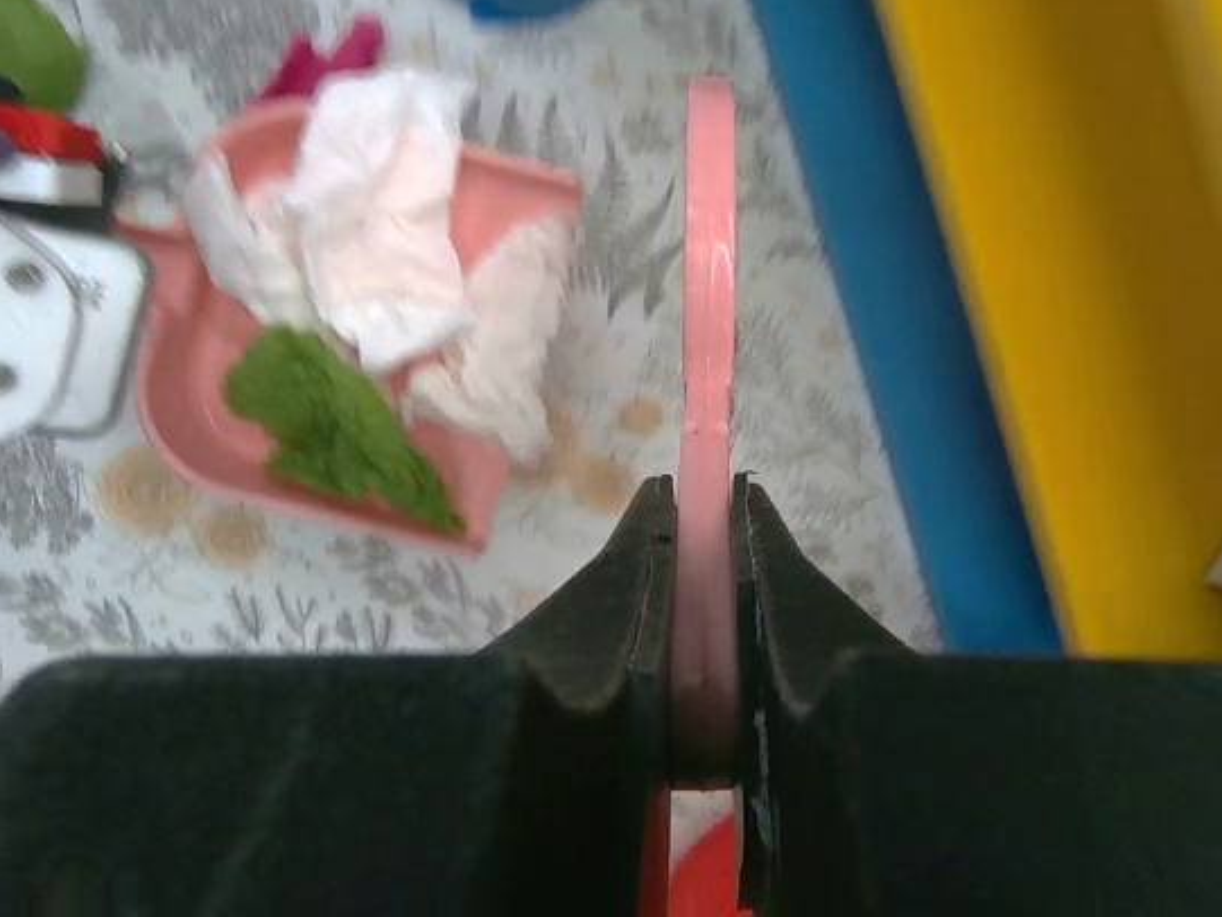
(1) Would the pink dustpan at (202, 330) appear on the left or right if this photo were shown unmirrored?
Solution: Left
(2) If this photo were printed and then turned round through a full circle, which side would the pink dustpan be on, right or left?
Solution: Left
